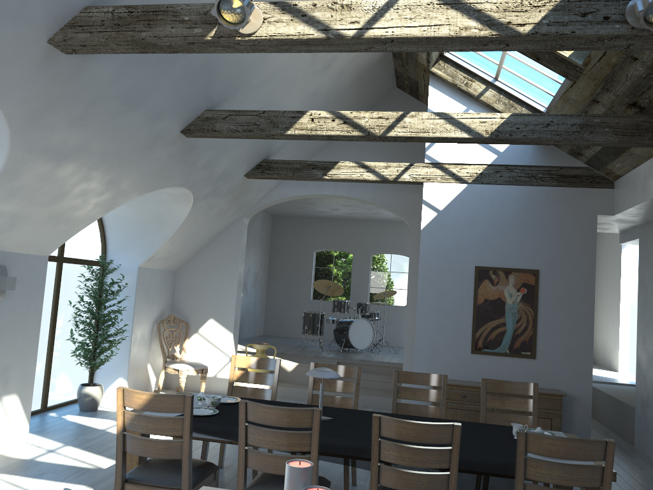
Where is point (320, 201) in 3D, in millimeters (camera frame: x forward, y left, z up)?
(11302, 121, 873)

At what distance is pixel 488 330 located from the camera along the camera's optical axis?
22.1 ft

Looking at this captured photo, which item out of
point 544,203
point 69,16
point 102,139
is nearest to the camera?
point 69,16

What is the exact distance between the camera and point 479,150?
6.96 metres

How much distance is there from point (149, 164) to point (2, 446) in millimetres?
2985

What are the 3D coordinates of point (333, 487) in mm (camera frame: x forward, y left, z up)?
(4789, -57, -2055)

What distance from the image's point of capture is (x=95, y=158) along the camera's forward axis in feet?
16.4

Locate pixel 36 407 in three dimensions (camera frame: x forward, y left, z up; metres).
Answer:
(6.60, 3.38, -1.89)

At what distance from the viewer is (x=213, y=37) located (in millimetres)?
3401

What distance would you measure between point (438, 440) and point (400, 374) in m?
2.01

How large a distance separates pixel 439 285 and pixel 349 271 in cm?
686

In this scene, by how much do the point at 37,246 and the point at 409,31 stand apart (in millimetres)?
4254

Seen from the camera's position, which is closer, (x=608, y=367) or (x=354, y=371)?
(x=354, y=371)

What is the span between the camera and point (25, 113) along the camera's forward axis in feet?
13.1

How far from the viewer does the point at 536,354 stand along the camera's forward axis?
662 centimetres

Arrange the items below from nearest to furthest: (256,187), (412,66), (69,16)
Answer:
(69,16) < (412,66) < (256,187)

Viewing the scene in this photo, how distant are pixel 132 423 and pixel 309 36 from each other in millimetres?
2464

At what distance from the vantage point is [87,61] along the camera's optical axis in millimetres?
3972

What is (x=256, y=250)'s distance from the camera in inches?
507

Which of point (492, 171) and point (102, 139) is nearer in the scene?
point (102, 139)

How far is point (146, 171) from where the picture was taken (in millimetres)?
5757

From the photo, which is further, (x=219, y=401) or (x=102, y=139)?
(x=102, y=139)

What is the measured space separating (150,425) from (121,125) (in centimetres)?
271
